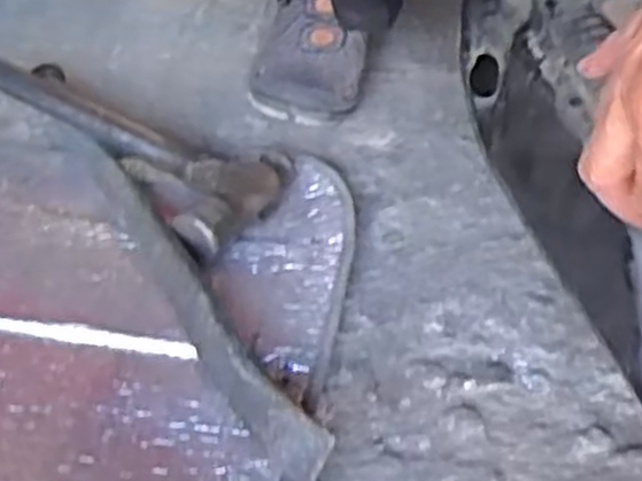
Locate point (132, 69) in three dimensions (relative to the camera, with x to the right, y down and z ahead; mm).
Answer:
(-189, -171, 911)

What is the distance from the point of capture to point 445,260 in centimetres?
65.2

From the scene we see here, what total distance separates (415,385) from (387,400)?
0.069ft

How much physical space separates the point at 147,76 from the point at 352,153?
248 millimetres

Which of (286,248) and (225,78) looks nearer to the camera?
(286,248)

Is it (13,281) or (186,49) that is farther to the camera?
(186,49)

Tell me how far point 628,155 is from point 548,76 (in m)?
0.184

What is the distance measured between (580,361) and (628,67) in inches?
10.96

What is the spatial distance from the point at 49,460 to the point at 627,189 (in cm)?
32.9

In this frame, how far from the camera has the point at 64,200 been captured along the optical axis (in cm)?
70.4

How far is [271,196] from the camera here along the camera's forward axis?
2.196ft

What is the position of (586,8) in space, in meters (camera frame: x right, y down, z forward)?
(0.156, -0.136, 0.527)

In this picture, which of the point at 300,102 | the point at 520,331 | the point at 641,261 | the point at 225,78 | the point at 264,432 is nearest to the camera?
the point at 641,261

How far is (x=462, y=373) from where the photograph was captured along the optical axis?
56.3 cm

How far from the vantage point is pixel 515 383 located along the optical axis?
56.1cm

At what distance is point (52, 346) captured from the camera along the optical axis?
0.573 meters

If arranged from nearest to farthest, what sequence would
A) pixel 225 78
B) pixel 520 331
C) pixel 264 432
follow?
pixel 264 432 < pixel 520 331 < pixel 225 78

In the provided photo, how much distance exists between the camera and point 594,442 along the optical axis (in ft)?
1.701

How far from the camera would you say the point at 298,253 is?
647 mm

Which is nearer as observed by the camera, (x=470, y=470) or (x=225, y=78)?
(x=470, y=470)

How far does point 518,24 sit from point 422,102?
243 millimetres

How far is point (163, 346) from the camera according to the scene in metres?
0.574

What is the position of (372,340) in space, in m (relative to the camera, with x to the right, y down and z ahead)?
(0.033, 0.064, 0.588)
